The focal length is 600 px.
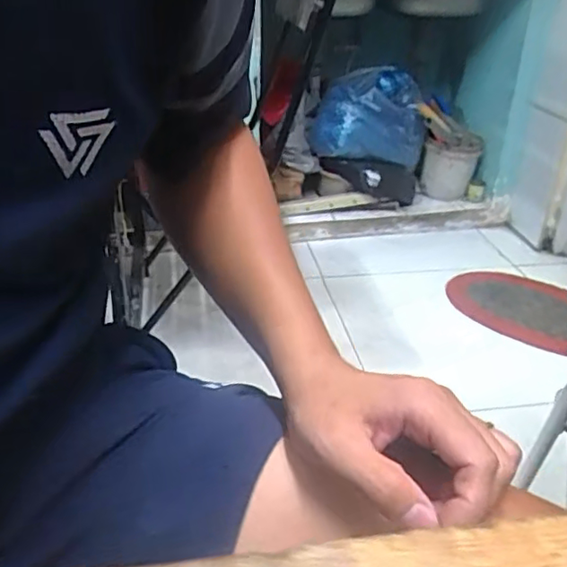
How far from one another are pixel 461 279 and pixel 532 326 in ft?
0.746

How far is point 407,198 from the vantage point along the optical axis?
181.3cm

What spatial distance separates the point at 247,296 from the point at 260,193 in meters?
0.080

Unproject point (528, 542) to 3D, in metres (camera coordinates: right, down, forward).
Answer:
(0.062, 0.066, 0.152)

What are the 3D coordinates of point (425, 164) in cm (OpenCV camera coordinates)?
(42.7, -35.7, 180.2)

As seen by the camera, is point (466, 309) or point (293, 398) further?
point (466, 309)

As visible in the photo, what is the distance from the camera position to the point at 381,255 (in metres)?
1.858

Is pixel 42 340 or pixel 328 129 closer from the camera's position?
pixel 42 340

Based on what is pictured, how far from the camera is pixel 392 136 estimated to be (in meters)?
1.718

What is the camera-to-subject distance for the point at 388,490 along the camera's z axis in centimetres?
28.5

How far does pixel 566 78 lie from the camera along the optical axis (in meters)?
1.475

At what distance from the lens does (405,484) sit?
0.291 meters

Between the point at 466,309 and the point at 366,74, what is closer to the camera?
the point at 466,309

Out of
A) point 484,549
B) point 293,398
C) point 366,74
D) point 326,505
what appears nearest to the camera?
point 484,549

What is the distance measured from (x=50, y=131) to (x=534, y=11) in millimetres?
1534

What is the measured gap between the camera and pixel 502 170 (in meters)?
1.748

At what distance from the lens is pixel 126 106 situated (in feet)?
0.905

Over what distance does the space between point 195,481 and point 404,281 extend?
154.2cm

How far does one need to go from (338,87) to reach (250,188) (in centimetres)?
141.5

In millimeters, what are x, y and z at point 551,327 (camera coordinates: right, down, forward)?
(606, 100, 1359)

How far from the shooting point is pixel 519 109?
1.600 meters

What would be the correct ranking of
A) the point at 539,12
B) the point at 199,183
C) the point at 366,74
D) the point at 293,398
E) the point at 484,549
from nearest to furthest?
1. the point at 484,549
2. the point at 293,398
3. the point at 199,183
4. the point at 539,12
5. the point at 366,74

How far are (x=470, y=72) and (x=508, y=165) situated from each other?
0.952 feet
